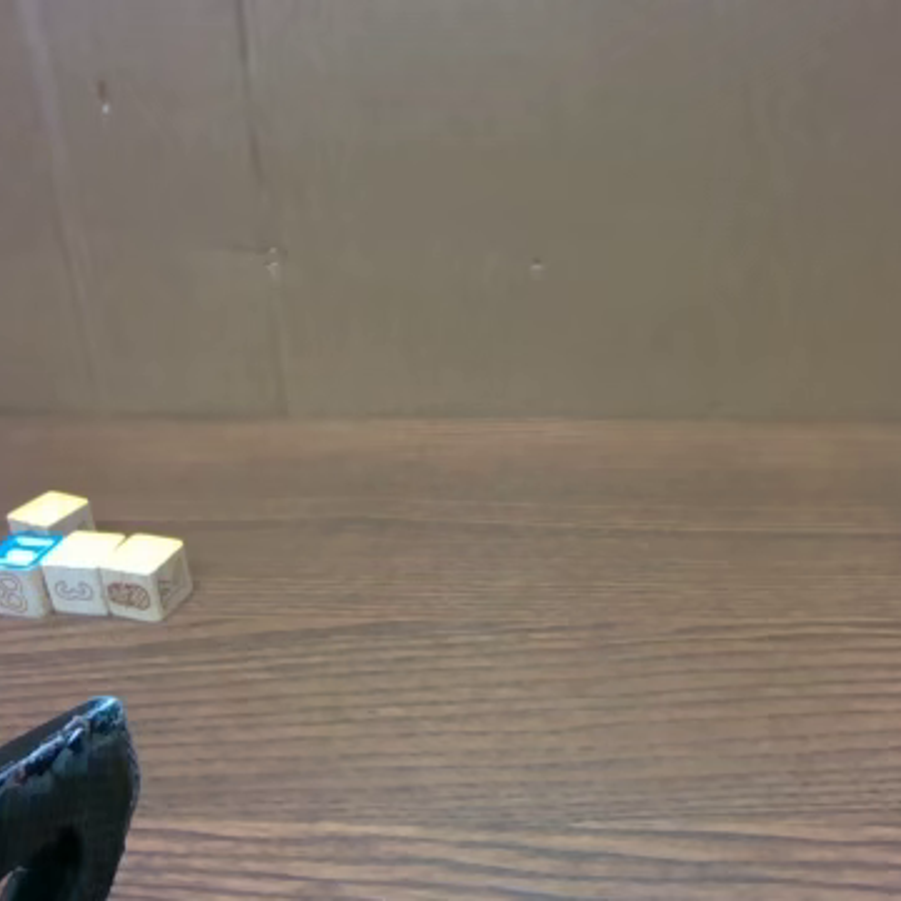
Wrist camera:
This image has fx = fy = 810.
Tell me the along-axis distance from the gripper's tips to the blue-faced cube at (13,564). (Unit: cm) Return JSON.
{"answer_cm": 26.4}
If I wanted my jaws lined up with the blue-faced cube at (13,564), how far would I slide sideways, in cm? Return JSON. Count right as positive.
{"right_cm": -25.2}
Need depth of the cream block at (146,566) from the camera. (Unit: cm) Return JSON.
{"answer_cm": 39.6}
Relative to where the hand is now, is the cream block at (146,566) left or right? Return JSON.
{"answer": "left"}
